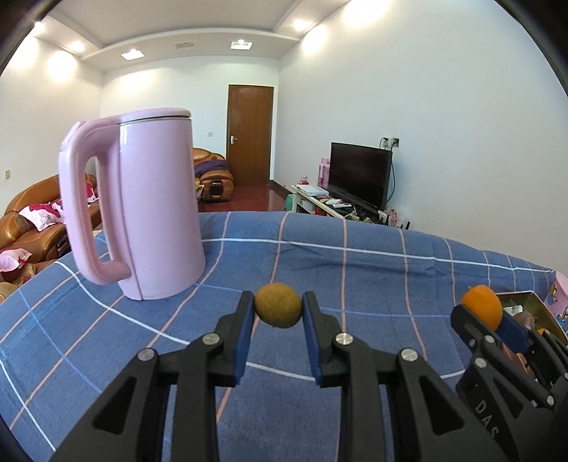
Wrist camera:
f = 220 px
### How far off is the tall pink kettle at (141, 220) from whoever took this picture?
19.0 cm.

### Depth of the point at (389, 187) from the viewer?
146.9 cm.

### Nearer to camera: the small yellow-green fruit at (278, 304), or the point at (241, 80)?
The small yellow-green fruit at (278, 304).

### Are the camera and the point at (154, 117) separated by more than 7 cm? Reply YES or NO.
YES.

